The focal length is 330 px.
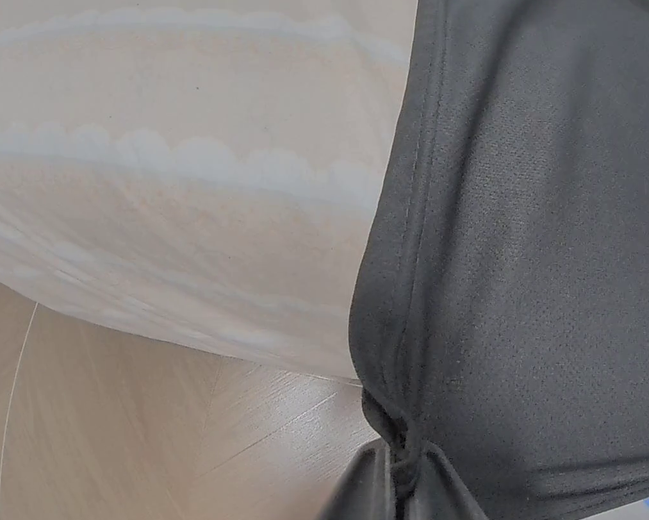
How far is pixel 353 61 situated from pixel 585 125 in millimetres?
121

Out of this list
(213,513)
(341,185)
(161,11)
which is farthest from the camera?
(213,513)

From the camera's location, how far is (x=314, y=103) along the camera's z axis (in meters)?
0.120

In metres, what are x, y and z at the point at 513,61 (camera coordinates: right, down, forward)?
(0.090, -0.103, 0.135)

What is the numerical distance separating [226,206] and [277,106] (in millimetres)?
41

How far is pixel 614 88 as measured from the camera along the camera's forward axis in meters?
0.133

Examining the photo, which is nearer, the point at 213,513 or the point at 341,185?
the point at 341,185

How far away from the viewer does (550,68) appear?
0.441ft

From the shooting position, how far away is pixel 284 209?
0.382 ft

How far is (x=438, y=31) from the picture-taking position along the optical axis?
0.133m

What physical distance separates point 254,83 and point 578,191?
15.0 centimetres

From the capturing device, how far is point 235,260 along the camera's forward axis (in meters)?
0.141

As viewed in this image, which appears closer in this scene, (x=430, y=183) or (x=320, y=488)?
(x=430, y=183)

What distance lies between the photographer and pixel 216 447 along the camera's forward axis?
44.5 cm

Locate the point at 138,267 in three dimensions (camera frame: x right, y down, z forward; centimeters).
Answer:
(-9.5, 0.3, 16.2)

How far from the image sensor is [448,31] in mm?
135

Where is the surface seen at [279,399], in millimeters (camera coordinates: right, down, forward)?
(-72, 203, 471)

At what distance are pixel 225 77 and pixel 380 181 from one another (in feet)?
0.250

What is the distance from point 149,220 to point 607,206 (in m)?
0.207

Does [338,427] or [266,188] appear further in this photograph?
[338,427]

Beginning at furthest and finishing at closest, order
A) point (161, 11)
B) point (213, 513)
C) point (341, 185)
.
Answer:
point (213, 513)
point (161, 11)
point (341, 185)

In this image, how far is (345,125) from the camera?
11.7cm

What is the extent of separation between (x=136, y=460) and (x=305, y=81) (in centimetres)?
56.6
